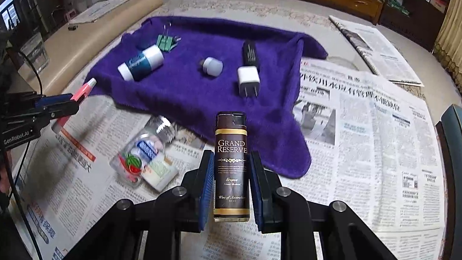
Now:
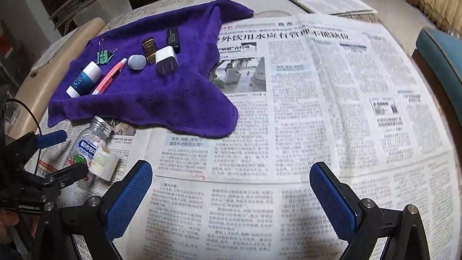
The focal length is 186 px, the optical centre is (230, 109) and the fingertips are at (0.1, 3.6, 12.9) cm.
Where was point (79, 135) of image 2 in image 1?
[135, 130]
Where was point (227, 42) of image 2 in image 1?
[304, 80]
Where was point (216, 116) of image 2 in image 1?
[294, 158]
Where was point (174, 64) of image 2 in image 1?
[257, 89]
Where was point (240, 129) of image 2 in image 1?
[310, 175]
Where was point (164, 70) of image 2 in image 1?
[246, 91]
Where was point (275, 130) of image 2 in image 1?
[335, 183]
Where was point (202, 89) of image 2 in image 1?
[291, 130]
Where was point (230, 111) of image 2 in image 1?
[306, 157]
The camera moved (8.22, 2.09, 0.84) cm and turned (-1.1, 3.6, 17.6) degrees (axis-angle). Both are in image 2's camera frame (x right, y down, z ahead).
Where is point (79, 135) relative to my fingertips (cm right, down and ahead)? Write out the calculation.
In image 1: (135, 130)
Lens distortion: too large to triangulate
Depth ≈ 16.7 cm
Right of the camera ≈ -18.1 cm
Down from the camera ≈ 3.1 cm
Offset = (right, down, depth) - fingertips = (-18.1, 3.1, 16.7) - (0.1, 3.6, 12.9) = (-18.2, -0.5, 3.8) cm
Between the fingers? no
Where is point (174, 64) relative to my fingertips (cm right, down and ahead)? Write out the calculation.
In image 1: (257, 89)
Lens distortion: small
With the camera's turn undone = (257, 89) rotated by (1.1, -3.6, -17.6) degrees = (238, 80)
Disparity in x = 238 - 174 = 64 px
Pixels from centre = 238 - 230 = 8 px
Depth = (focal length × move right - pixels from centre × move ahead) / disparity = (186 × 8.22 - 8 × 0.84) / 64 = (1528.92 - 6.72) / 64 = 1522.2 / 64 = 23.8 cm
Right of the camera ≈ -7.6 cm
Down from the camera ≈ -6.1 cm
Offset = (right, down, depth) - fingertips = (-7.6, -6.1, 23.8) - (0.1, 3.6, 12.9) = (-7.7, -9.7, 10.9) cm
Between the fingers? no
